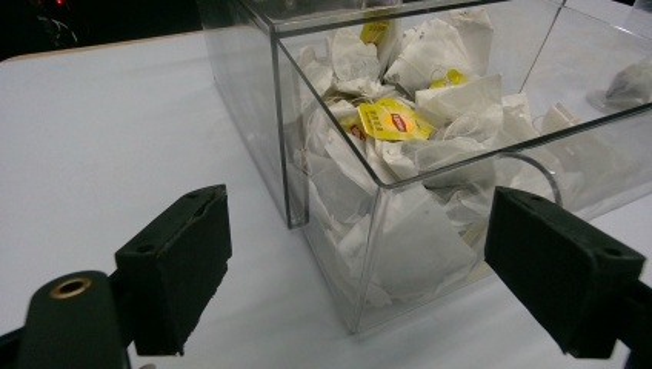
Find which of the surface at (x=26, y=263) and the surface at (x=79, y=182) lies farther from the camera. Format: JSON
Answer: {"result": "surface at (x=79, y=182)"}
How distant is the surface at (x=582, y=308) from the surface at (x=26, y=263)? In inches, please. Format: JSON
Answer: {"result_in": 9.3}
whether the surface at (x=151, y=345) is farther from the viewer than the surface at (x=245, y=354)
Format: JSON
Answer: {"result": false}
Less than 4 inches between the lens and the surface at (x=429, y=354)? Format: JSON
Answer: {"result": false}
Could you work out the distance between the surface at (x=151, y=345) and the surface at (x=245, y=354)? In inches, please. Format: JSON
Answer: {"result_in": 3.5}
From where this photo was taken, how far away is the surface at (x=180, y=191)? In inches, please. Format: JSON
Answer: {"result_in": 8.4}
